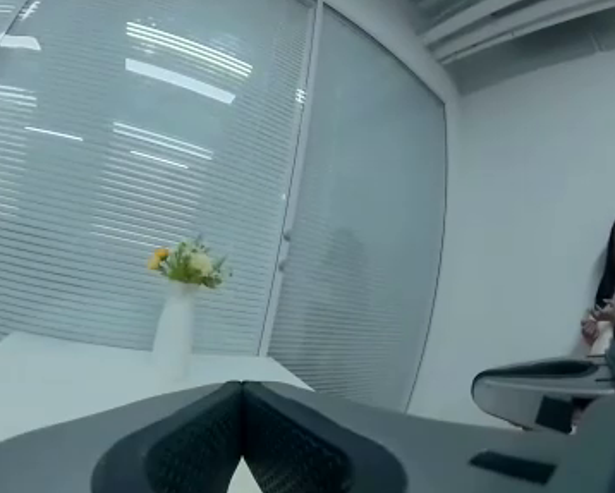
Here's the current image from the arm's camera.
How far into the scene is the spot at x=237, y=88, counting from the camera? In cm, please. 78.1
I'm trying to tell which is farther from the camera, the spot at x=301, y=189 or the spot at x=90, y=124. spot at x=301, y=189
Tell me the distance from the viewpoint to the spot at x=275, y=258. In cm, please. 86.0
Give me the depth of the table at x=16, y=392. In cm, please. 21.0
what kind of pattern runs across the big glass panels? thin horizontal stripes
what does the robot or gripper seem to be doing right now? it's hard to say, since the gripper is closed and doesn't seem to be holding anything.
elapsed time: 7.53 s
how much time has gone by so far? 7.53 seconds have gone by.
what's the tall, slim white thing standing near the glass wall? a vase with flowers
